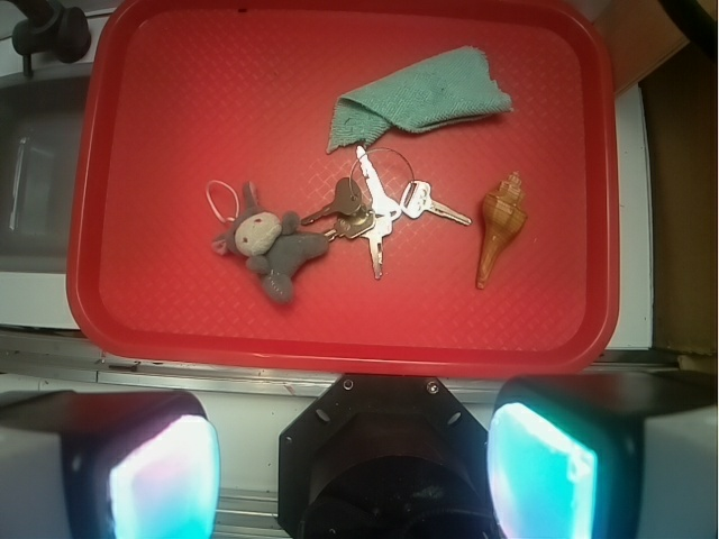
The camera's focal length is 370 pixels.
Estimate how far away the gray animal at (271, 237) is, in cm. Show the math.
Real size ≈ 5.0 cm
Edges: (249, 268), (290, 211)
Size in the image = √((290 − 249)² + (268 − 211)²) = 70 px
Depth = focal length × real size ÷ size in the image = 370 × 5.0 ÷ 70 = 26.4 cm
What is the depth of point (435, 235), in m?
0.285
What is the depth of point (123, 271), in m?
0.288
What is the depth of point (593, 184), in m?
0.281
